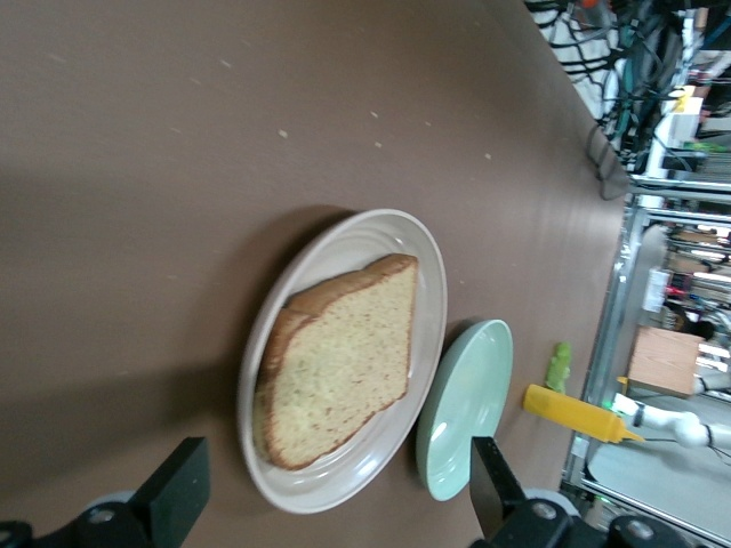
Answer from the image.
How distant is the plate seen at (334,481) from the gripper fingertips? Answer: ~16 cm
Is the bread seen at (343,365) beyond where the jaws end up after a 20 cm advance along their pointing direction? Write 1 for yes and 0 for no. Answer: 0
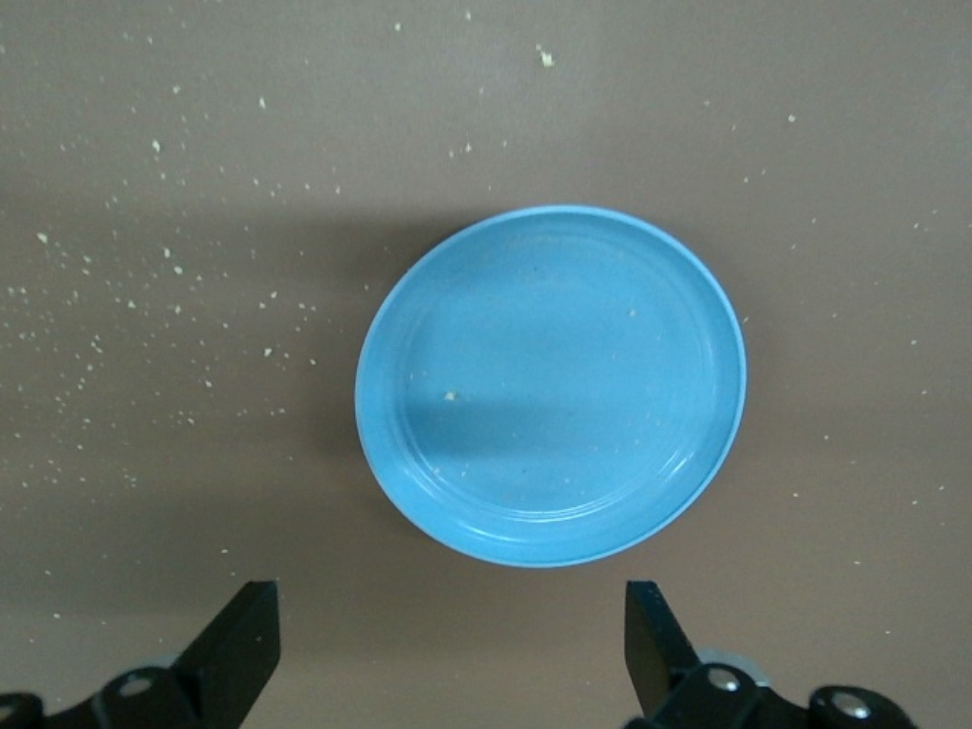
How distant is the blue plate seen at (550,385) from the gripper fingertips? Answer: ~16 cm
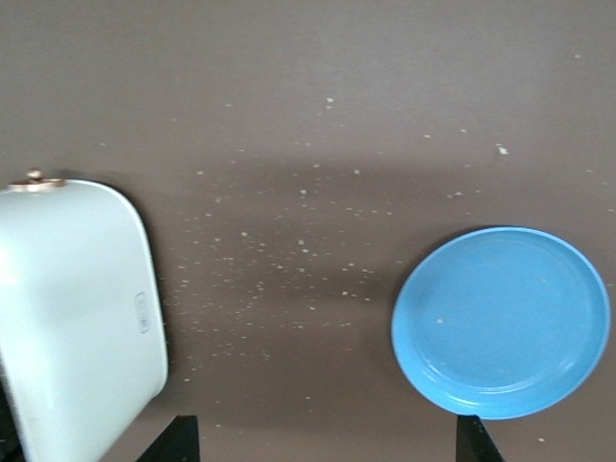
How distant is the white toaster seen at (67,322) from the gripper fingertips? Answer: ~23 cm
